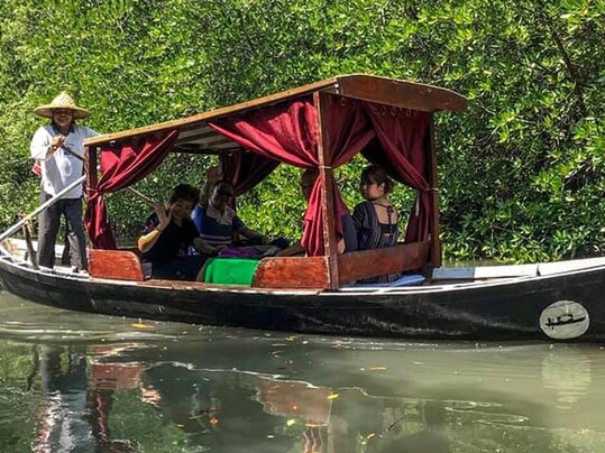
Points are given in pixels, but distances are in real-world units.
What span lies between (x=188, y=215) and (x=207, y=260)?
0.61 metres

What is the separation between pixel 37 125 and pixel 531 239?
10745mm

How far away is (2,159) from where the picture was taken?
68.1 ft

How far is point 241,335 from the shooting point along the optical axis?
7202 millimetres

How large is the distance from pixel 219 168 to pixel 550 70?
4.11 m

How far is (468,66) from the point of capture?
9891 mm

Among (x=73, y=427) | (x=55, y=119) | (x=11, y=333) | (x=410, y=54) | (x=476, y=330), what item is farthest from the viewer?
(x=410, y=54)

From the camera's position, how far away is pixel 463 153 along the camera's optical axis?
11072 millimetres

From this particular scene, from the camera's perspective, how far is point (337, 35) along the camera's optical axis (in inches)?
460

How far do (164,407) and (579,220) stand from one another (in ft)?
21.3

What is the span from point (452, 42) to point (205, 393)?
19.0ft

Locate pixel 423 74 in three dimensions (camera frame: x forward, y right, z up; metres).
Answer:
(10.83, 1.62, 2.03)

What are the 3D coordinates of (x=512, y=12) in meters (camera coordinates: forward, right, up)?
(9.38, 2.45, 2.50)

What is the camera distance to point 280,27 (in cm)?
1256

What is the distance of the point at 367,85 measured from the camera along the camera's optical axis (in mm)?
6419

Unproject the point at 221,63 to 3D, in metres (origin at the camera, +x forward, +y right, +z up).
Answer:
(13.01, -1.28, 2.59)

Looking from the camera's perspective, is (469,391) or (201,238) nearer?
(469,391)

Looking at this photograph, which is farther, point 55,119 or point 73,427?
point 55,119

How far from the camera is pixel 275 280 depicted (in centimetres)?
697

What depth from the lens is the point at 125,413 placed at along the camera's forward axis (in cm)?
492

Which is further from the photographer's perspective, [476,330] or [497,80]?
[497,80]

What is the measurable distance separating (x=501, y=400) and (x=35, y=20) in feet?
62.9

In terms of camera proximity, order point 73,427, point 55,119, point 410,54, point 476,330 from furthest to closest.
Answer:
point 410,54, point 55,119, point 476,330, point 73,427
